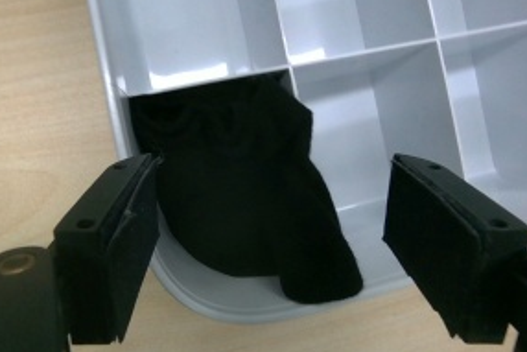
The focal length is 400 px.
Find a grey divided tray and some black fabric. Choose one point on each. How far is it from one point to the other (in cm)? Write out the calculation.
Grey divided tray: pixel (441, 39), depth ≈ 15.4 cm
Black fabric: pixel (244, 192), depth ≈ 13.9 cm
Gap in the image plane ≈ 9.6 cm
Depth gap = 15.4 - 13.9 = 1.5 cm
Straight-line distance = sqrt(gap in the image plane^2 + depth gap^2) = sqrt(9.6^2 + 1.5^2) = 9.7 cm
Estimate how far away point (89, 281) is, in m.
0.068
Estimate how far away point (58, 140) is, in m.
0.184
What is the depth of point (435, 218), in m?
0.080
